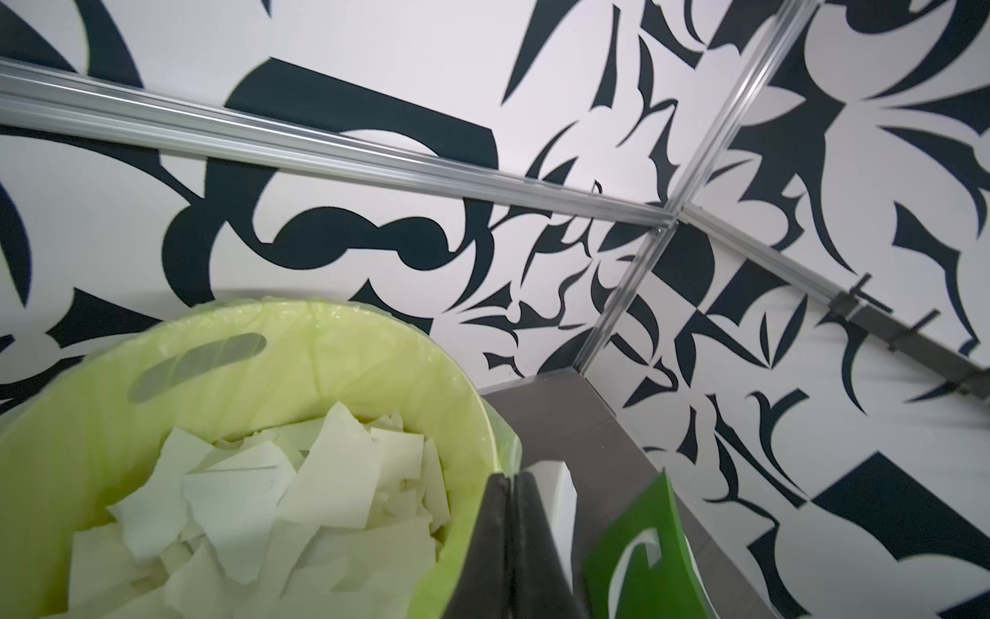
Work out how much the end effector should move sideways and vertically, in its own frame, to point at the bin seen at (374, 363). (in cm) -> left: 13 / down: 12
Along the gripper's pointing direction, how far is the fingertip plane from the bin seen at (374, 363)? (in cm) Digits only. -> 22
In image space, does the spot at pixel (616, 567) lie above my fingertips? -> no
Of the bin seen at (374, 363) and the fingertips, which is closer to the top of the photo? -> the bin seen at (374, 363)
